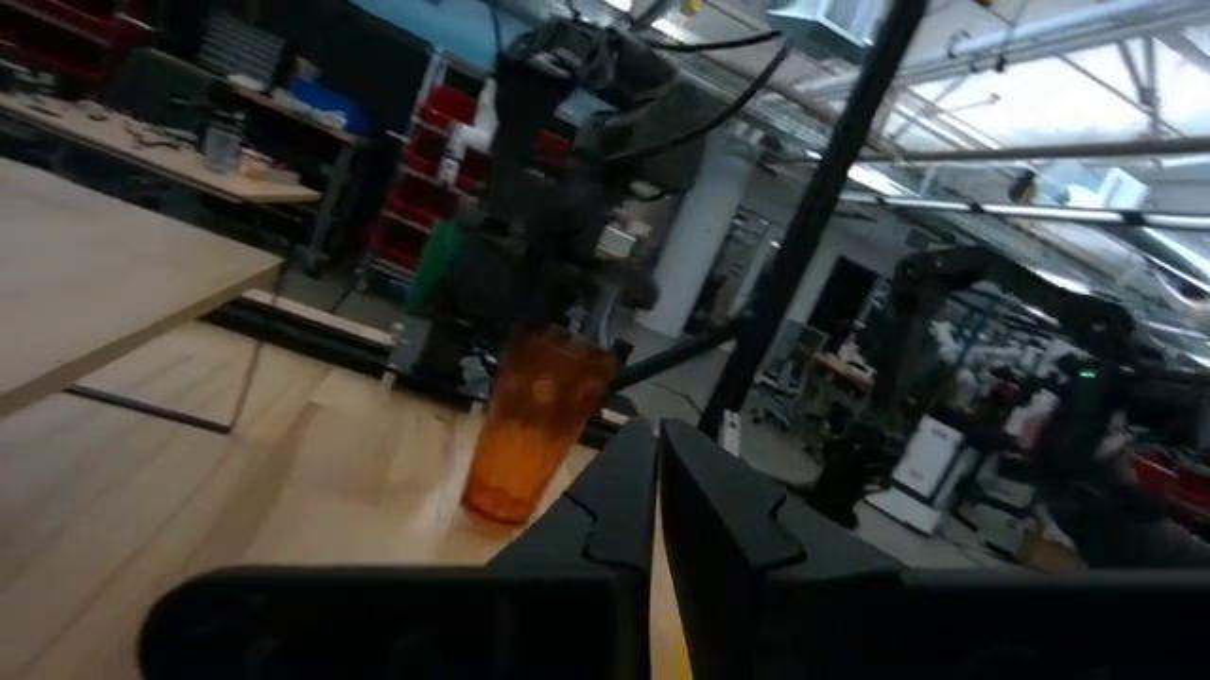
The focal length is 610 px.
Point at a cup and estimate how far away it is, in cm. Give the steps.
Location: (556, 371)
Edge pixels: (491, 407), (569, 445)
Span in pixels = sqrt((569 - 491)^2 + (445 - 407)^2) = 87 px
Actual span ≈ 7.0 cm
Distance = focal length * actual span / span in pixels = 610 * 7.0 / 87 = 49.1 cm
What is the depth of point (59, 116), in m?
1.777
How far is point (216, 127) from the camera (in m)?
1.887
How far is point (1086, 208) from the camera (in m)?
4.178
